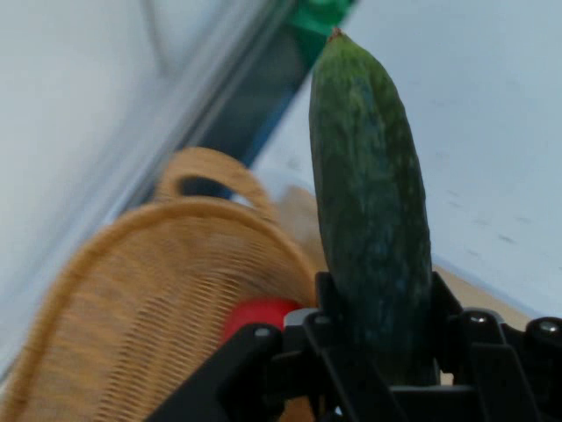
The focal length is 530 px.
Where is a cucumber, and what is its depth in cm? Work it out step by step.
Pixel: (373, 221)
Endpoints: (318, 212), (425, 200)
Size in the image = √((425 - 318)² + (212 - 200)²) = 108 px
Real size ≈ 3.2 cm
Depth = focal length · real size / size in the image = 530 · 3.2 / 108 = 15.7 cm
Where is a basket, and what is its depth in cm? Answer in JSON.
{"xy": [133, 300], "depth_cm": 50.7}
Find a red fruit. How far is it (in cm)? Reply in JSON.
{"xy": [259, 315], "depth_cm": 40.8}
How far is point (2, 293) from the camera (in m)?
0.576
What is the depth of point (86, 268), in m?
0.485
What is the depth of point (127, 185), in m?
0.592
